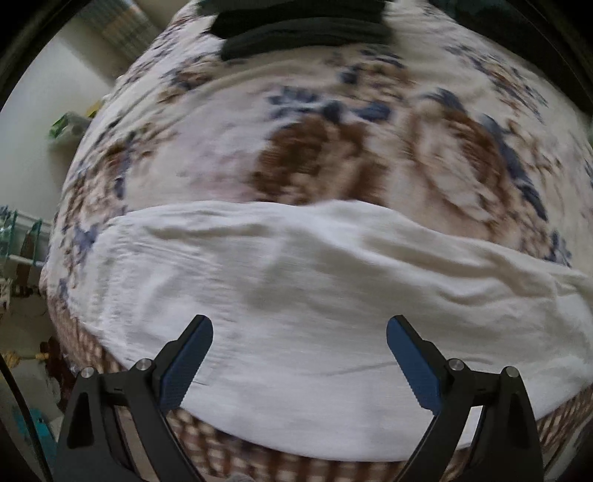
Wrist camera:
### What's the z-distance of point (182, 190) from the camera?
~22.1 cm

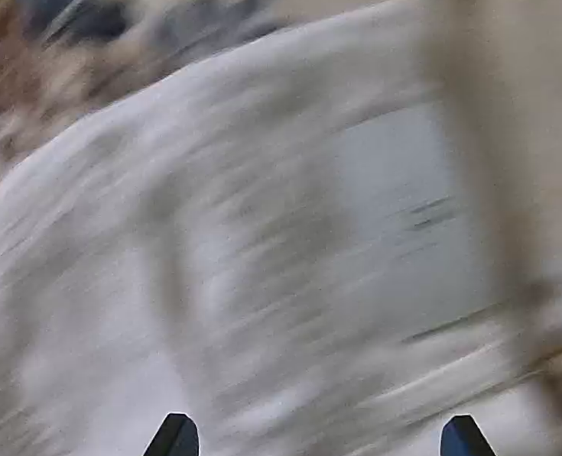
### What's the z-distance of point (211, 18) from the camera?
~22.3 cm

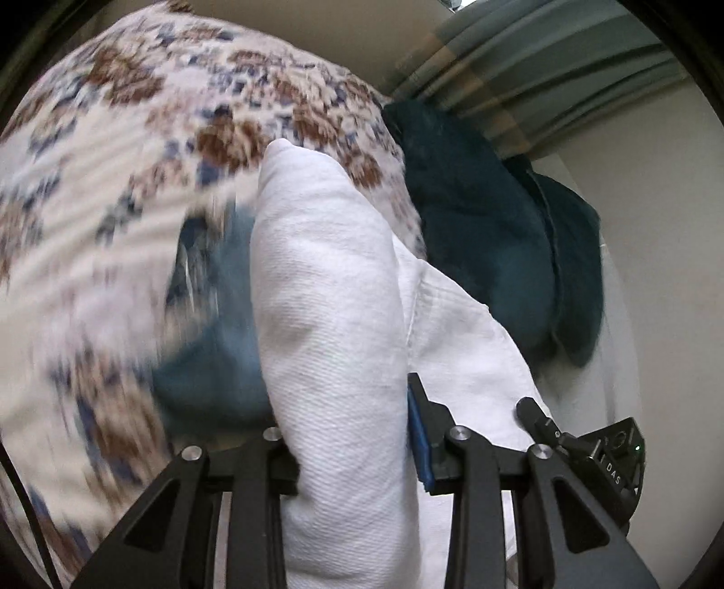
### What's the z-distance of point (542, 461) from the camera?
~6.1 cm

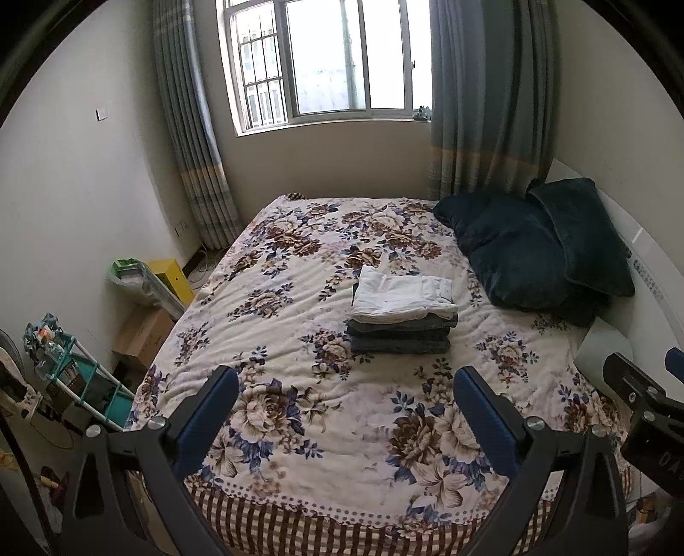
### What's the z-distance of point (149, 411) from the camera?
~64.6 cm

